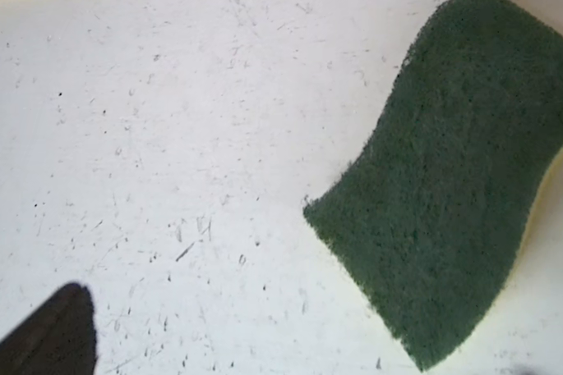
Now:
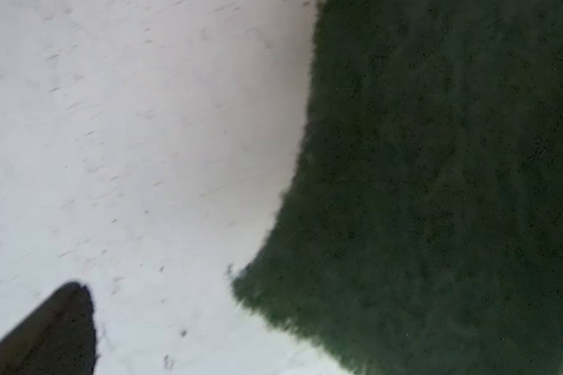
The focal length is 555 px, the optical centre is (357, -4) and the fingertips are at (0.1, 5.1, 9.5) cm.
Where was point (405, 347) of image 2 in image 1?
[391, 278]
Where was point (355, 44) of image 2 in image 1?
[415, 94]
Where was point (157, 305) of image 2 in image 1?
[246, 220]
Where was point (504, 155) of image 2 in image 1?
[478, 182]
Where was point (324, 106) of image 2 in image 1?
[387, 122]
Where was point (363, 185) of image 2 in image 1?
[395, 174]
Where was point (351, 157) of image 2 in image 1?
[393, 156]
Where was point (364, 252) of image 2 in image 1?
[384, 213]
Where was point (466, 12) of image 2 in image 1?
[482, 96]
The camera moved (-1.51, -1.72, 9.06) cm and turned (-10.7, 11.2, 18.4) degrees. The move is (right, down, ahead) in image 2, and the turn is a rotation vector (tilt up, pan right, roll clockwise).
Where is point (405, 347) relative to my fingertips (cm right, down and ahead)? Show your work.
Match in image 1: (391, 278)
Lens distortion: small
With the camera's turn undone = (391, 278) rotated by (10.7, -11.2, -18.4) degrees = (350, 151)
Parallax in y = 151 − 347 = -196 px
Pixels from centre = 151 − (-4) = 155 px
Depth = (focal length × move down − pixels from centre × move ahead) / parallax = (555 × (-1.72) − 155 × 9.06) / (-196) = (-954.6 − 1404.3) / (-196) = -2358.9 / (-196) = 12.0 cm
Right of the camera ≈ 1.0 cm
Down from the camera ≈ 7.1 cm
Offset = (right, down, depth) − fingertips = (1.0, 7.1, 12.0) − (0.1, 5.1, 9.5) = (0.9, 2.0, 2.5) cm
Between the fingers? no
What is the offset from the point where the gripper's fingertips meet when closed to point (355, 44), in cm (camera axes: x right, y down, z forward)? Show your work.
Match in image 1: (415, 94)
Lens distortion: small, but non-square pixels can throw off triangulation
Depth ≈ 12.9 cm
Right of the camera = (x − centre x) × depth / focal length = (355 − 357) × 12.9 / 555 = 0.0 cm
Down from the camera = (y − centre y) × depth / focal length = (44 − (-4)) × 12.9 / 555 = 1.1 cm
Offset = (right, down, depth) − fingertips = (0.0, 1.1, 12.9) − (0.1, 5.1, 9.5) = (-0.1, -4.0, 3.4) cm
Between the fingers? no
